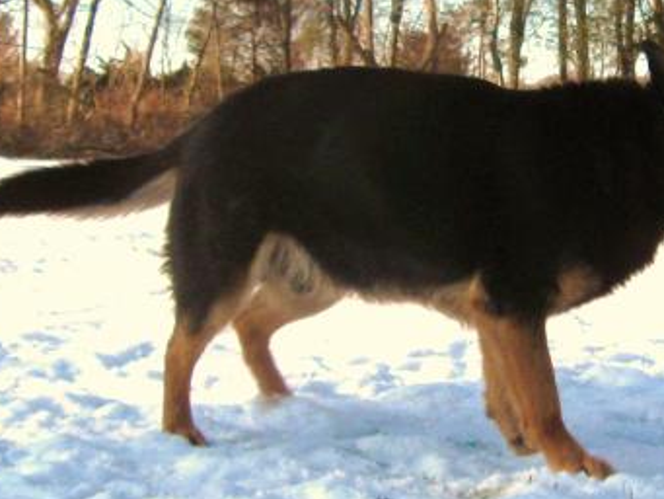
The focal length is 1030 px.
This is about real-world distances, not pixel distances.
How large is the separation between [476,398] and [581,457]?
1274 millimetres

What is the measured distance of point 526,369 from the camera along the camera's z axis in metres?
3.74

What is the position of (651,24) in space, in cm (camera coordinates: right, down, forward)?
(922, -652, 2896)

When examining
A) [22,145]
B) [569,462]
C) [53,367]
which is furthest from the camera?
[22,145]

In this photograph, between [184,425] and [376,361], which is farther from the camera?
[376,361]

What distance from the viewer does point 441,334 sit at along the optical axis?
6386mm

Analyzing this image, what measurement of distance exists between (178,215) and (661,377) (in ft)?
8.56

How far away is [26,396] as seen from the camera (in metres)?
4.72

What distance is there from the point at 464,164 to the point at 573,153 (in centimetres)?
43

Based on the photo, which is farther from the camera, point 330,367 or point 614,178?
point 330,367

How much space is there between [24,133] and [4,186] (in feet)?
82.8

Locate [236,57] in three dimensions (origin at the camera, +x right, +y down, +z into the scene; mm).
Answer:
(-4526, -9177, 49696)

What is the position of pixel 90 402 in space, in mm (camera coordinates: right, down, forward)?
(-1063, 677, 4675)

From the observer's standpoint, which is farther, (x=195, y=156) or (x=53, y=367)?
(x=53, y=367)

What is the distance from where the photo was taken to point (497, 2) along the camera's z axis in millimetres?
34133

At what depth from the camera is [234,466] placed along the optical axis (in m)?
3.62

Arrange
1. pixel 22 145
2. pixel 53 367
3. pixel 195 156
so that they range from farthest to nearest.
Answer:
pixel 22 145 → pixel 53 367 → pixel 195 156

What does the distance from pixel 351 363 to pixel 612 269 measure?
2.06m

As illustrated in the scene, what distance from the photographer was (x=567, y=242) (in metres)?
3.77

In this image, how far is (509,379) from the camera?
3805 millimetres

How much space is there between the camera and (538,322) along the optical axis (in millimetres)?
3762

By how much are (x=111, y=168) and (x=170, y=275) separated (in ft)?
2.05

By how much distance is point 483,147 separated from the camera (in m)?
3.88
